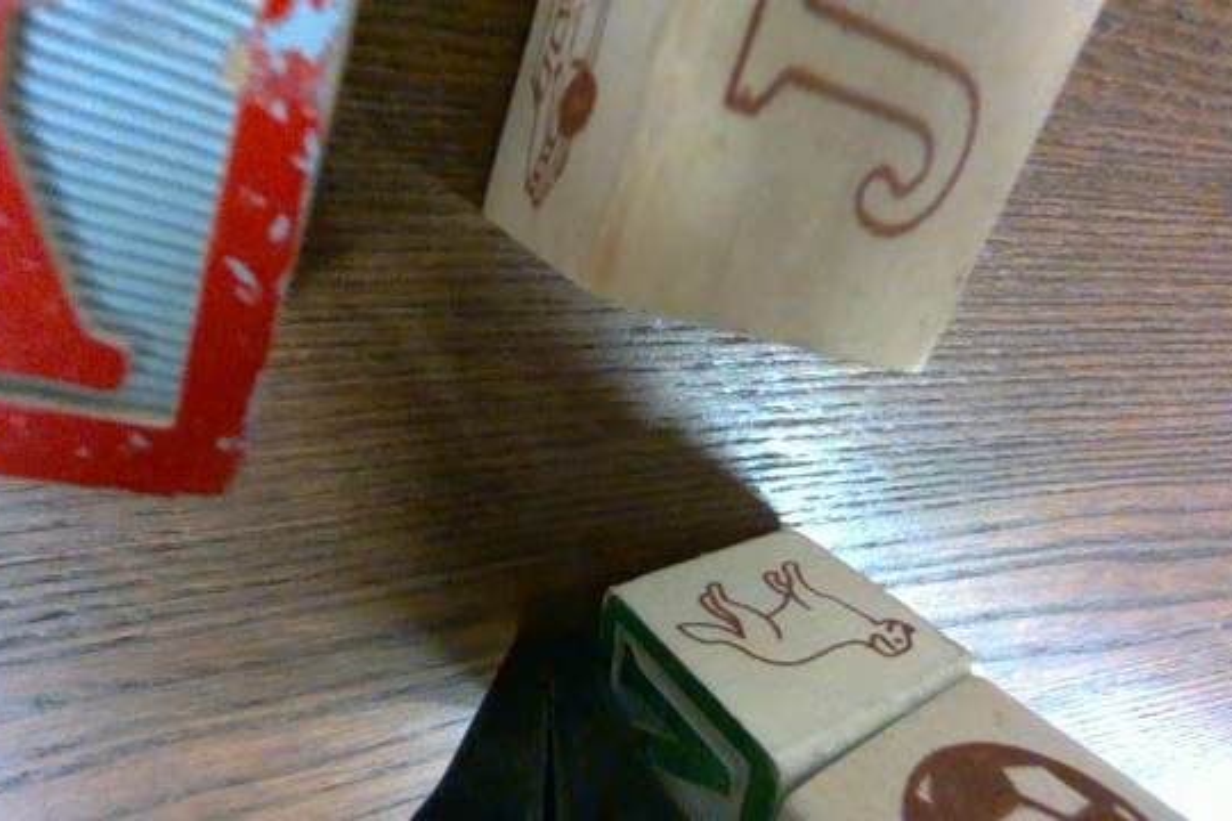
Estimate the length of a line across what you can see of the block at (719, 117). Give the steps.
Physical span ≈ 3.9 cm
Edges: (522, 70), (1010, 188)
Span in the image = √((1010 − 522)² + (188 − 70)²) = 502 px
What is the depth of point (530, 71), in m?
0.062
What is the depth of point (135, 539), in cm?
7.2
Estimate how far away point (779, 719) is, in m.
0.071
